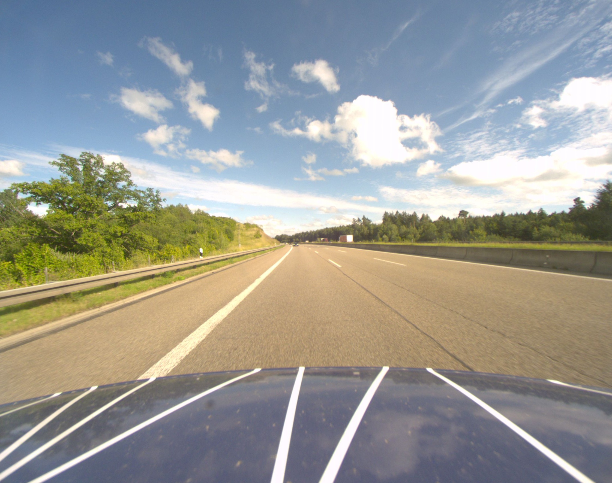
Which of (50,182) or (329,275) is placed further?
(50,182)

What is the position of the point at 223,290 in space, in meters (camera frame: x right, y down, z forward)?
(-2.92, 1.74, 8.67)

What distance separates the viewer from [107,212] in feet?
112

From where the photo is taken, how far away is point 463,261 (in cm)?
1618

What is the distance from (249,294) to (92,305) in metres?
4.04

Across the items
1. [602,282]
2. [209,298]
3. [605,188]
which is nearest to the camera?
[209,298]

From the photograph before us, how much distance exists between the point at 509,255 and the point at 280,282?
1196cm

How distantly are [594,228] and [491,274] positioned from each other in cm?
7218

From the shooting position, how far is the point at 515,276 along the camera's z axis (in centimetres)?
973

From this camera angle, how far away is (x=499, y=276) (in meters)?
9.93

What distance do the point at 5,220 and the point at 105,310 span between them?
288ft

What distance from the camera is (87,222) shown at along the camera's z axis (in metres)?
31.9

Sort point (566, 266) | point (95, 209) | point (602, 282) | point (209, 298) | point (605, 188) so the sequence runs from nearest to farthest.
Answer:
point (209, 298), point (602, 282), point (566, 266), point (95, 209), point (605, 188)

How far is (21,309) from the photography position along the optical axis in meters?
4.83

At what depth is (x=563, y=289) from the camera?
7.40 m

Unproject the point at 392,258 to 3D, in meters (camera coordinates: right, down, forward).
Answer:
(7.14, 1.38, 20.55)

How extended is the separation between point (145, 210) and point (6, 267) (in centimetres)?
3213

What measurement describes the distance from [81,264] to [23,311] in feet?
41.2

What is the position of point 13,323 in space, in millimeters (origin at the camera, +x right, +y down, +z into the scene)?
(-5843, 1643, 4857)

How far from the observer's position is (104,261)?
59.2 ft

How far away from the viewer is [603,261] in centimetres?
900

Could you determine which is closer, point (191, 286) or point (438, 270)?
point (191, 286)

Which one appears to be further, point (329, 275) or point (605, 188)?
point (605, 188)
